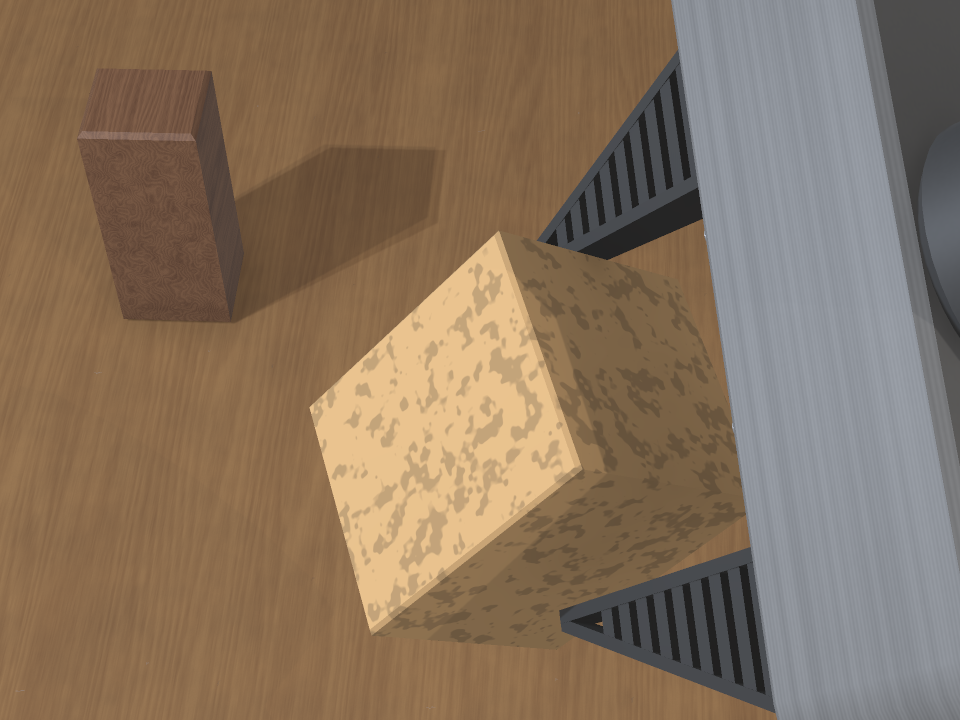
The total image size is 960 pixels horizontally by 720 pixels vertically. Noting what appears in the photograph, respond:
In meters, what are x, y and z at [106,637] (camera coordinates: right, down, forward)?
(-0.276, 0.205, 1.402)

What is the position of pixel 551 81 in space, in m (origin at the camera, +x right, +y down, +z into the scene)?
(0.067, -0.261, 1.780)

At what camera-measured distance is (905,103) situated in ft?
0.969

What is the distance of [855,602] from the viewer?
0.281 meters

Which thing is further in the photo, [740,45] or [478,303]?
[478,303]

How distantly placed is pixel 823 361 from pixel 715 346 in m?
1.282

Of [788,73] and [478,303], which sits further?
[478,303]

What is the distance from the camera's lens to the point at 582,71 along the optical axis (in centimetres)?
178.8

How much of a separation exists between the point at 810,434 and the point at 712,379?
0.078 metres

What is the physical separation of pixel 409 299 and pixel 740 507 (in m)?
1.259

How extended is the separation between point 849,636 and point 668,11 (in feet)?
5.282

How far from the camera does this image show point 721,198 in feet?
1.027

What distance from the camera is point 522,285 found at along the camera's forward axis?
0.345 meters

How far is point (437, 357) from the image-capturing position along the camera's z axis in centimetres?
35.7

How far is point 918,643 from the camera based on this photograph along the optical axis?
272mm

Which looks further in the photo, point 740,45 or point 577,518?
point 577,518

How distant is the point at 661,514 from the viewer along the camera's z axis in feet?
1.147

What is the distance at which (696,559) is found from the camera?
1432 millimetres

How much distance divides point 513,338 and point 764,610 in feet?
0.246

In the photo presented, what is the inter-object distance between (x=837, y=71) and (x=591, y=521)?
0.094m

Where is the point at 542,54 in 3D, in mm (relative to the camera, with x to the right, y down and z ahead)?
(59, -290, 1805)
